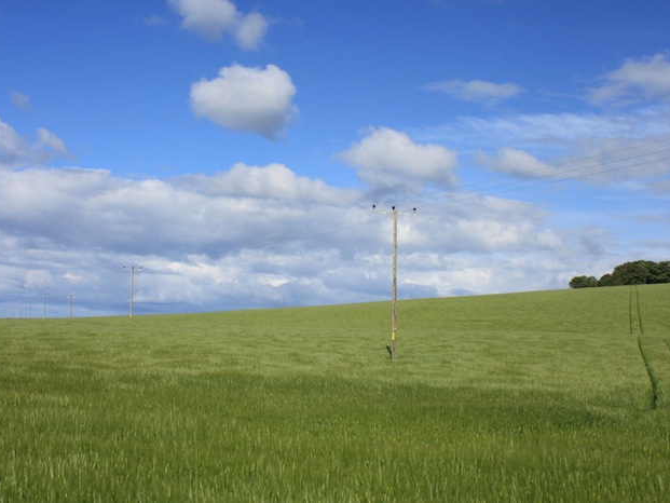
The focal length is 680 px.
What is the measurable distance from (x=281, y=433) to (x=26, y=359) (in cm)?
1966

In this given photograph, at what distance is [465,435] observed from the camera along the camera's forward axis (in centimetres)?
1290

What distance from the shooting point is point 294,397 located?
1880 cm

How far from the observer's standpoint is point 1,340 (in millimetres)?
40043

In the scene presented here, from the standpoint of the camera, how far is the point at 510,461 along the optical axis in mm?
9786

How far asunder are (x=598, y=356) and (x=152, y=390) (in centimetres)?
2976

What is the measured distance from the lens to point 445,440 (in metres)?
11.9

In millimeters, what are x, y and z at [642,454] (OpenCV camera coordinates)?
(5022, 3330, 11434)

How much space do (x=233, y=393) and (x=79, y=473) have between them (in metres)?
11.8

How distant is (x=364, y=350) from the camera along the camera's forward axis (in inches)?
1678

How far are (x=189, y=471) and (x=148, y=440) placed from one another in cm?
250

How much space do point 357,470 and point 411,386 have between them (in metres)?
15.8

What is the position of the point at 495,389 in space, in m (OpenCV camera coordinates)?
(5.55, 4.77, 23.98)

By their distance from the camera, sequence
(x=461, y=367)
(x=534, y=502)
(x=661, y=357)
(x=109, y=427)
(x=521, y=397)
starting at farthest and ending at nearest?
(x=661, y=357)
(x=461, y=367)
(x=521, y=397)
(x=109, y=427)
(x=534, y=502)

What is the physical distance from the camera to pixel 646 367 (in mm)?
34991

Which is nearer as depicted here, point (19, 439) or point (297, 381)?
point (19, 439)

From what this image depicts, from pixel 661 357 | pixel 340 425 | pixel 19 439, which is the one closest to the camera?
pixel 19 439

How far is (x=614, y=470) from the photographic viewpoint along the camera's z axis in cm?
941

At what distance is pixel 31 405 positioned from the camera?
14.2m

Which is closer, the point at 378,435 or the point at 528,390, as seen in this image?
the point at 378,435

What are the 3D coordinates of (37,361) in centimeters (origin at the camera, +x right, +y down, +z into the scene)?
(-1217, 448, 2743)

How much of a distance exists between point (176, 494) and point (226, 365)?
2316 cm

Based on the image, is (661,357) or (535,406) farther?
(661,357)
